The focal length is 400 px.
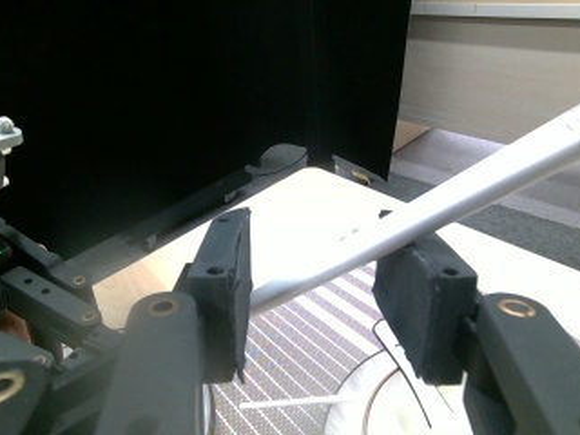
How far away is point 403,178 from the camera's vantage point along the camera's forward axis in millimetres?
1824

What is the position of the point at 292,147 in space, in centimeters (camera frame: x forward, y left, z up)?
(187.2, -1.2, 33.1)

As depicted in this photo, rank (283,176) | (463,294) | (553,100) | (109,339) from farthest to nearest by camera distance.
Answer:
(283,176)
(553,100)
(109,339)
(463,294)

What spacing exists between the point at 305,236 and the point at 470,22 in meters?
1.26

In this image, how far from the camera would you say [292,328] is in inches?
15.04

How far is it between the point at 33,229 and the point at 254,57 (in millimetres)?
986

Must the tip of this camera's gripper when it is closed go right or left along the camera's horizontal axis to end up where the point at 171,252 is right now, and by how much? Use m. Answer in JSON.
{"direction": "left", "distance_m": 0.158}

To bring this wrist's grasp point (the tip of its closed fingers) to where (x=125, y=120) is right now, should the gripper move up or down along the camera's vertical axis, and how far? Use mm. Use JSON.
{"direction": "up", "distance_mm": 321}

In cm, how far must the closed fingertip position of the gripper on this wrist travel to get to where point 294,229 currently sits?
39.9

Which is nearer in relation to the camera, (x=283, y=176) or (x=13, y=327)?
(x=13, y=327)

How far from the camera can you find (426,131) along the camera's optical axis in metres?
2.18

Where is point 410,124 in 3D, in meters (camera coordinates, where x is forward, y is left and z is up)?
(2.047, -0.622, 0.483)

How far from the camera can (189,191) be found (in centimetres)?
156.2

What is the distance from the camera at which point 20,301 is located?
164 mm

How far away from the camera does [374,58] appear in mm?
1325

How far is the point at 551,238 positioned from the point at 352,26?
1.01m

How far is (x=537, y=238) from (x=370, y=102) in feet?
2.49

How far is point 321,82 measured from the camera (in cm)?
153.6

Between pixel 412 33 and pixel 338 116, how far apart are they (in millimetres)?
428

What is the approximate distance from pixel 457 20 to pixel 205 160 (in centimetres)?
105.2

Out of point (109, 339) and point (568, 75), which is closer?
point (109, 339)

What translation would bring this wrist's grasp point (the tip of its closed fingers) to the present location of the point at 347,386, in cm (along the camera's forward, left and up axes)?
(20.7, -4.0, -13.1)

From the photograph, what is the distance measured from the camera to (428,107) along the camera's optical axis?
1638mm

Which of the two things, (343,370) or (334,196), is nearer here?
(343,370)

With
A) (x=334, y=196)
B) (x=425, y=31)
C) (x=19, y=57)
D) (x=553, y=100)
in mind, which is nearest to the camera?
(x=334, y=196)

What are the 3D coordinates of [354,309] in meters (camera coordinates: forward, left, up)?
(0.394, -0.064, -0.091)

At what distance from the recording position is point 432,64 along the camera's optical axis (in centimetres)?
154.1
